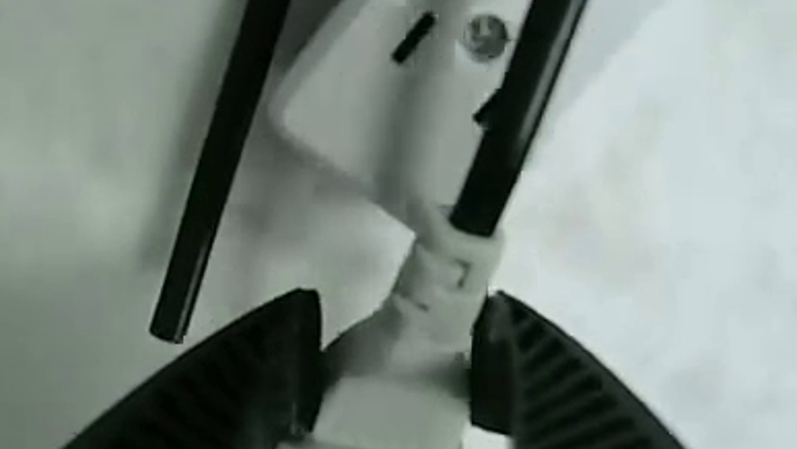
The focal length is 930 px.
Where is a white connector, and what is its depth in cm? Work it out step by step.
Position in the image: (394, 419)
Edge pixels: (331, 347), (467, 410)
Size in the image = √((467 - 331)² + (410 - 347)²) = 150 px
True size ≈ 2.0 cm
Distance = focal length · true size / size in the image = 930 · 2.0 / 150 = 12.4 cm
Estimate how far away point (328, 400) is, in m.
0.12
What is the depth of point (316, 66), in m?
0.11
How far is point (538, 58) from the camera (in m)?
0.09
